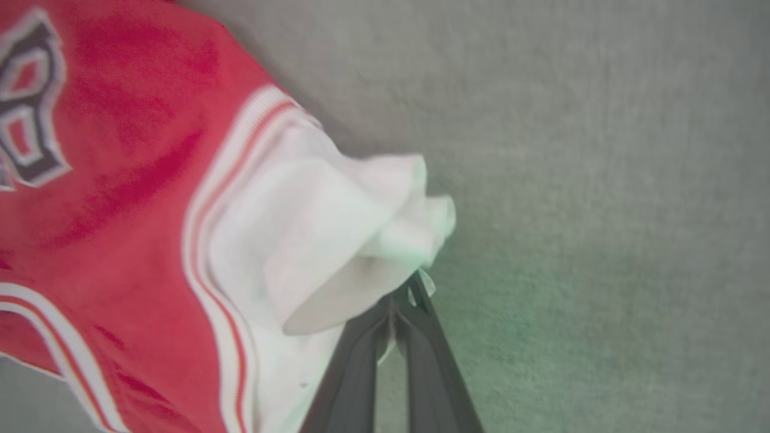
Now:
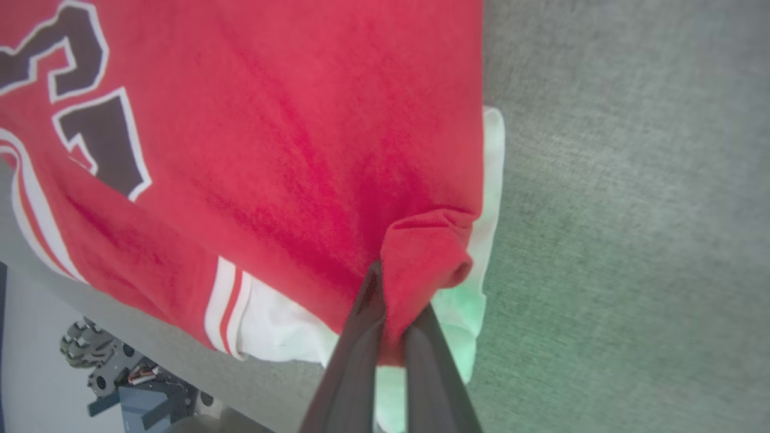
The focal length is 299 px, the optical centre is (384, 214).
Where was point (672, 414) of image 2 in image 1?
out of view
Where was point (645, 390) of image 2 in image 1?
out of view
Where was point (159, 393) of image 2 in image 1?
out of view
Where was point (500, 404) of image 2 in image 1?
out of view
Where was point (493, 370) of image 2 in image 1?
out of view
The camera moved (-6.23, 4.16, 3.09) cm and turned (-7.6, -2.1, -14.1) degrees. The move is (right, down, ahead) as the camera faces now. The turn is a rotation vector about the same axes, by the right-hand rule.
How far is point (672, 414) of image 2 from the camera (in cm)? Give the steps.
Same point in image 1: out of view, so can't triangulate
Depth by eye: about 9.9 cm
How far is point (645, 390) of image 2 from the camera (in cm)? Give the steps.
Same point in image 1: out of view, so can't triangulate
Depth by eye: about 10.1 cm
